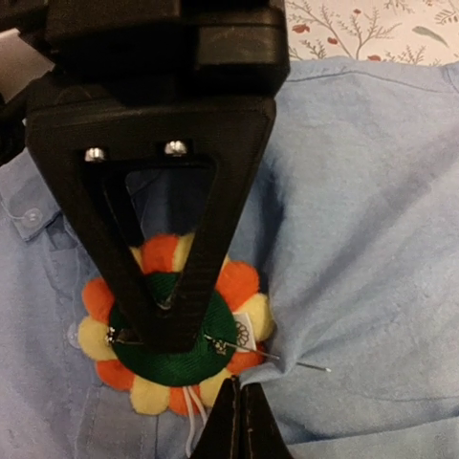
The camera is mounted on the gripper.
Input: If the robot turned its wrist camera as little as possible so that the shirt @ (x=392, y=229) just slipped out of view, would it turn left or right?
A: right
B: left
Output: B
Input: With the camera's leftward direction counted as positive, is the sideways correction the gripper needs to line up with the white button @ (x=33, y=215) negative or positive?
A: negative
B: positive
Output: B
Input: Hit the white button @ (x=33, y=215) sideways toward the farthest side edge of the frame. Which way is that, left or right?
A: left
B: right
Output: B
